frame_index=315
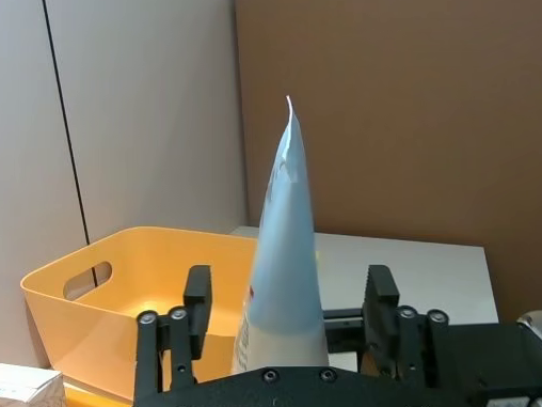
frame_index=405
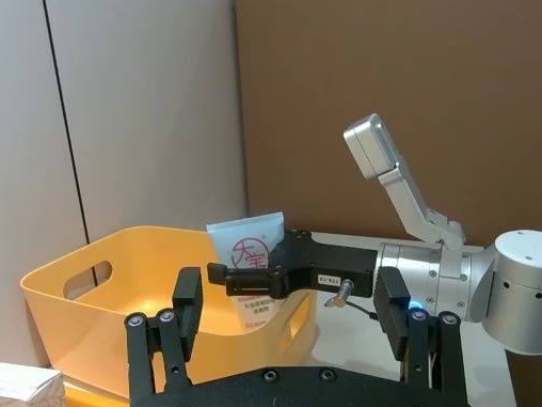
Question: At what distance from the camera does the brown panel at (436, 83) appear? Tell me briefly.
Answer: Roughly 703 millimeters.

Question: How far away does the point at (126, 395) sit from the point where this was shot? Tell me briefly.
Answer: Roughly 427 millimeters from the viewpoint.

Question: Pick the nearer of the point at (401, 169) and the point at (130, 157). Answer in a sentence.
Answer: The point at (401, 169) is closer to the camera.

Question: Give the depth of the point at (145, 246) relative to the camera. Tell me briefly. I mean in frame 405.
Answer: Looks like 611 millimeters.

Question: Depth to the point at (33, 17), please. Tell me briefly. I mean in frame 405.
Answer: Approximately 451 millimeters.

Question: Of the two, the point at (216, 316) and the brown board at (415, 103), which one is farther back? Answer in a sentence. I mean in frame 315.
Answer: That's the brown board at (415, 103).

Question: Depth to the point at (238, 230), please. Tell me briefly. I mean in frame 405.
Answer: Somewhere near 423 millimeters.

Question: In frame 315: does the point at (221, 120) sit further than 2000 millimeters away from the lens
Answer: No

